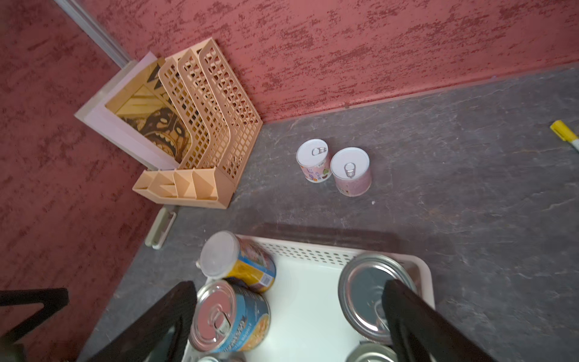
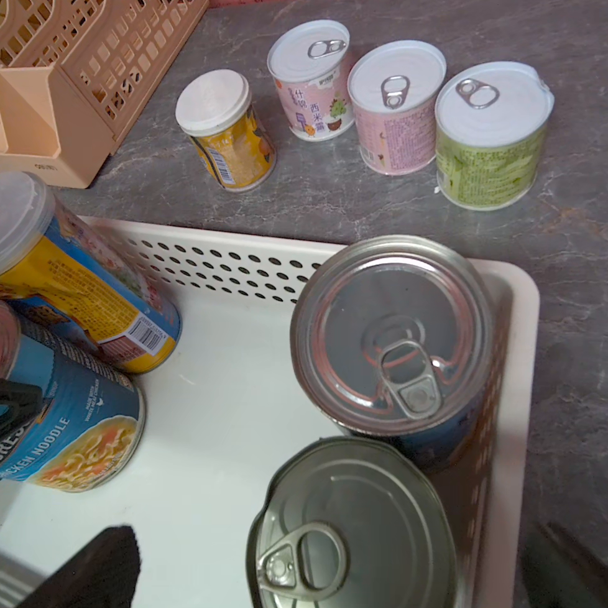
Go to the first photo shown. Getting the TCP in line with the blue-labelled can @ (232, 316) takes 8 cm left and 20 cm down.
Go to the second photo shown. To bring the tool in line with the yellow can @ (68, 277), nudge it left.
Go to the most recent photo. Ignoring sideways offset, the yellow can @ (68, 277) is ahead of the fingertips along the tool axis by 16 cm.
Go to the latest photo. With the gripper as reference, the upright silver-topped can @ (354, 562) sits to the right.
